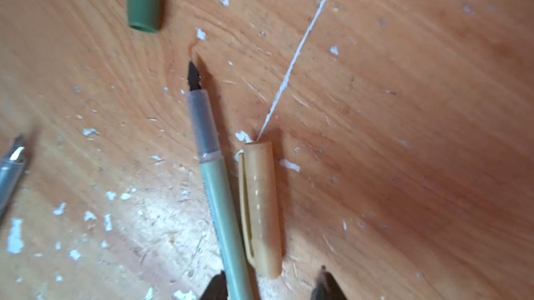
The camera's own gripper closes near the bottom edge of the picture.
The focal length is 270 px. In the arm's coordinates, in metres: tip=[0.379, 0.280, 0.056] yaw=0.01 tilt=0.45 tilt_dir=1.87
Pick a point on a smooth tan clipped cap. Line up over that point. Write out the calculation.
Smooth tan clipped cap: at (262, 209)
Spot straight below the gripper: (283, 248)
Gap right in the image: about -0.009 m
Gap up in the image: about 0.018 m
Image right, in the arm's axes = (cos(yaw), sin(yaw)) = (cos(0.01), sin(0.01)) = (1.000, 0.010)
Image up, in the arm's axes = (-sin(yaw), cos(yaw)) = (-0.010, 1.000)
Move = gap right * image right + gap up * image up = -0.009 * (1.000, 0.010) + 0.018 * (-0.010, 1.000) = (-0.009, 0.018) m
Goal = tip + move = (0.379, 0.280) + (-0.009, 0.018) = (0.370, 0.298) m
Length of the move = sqrt((-0.009)^2 + 0.018^2) = 0.02012 m
Lined up before moving (within 0.02 m)? 0.02012 >= 0.02, so no
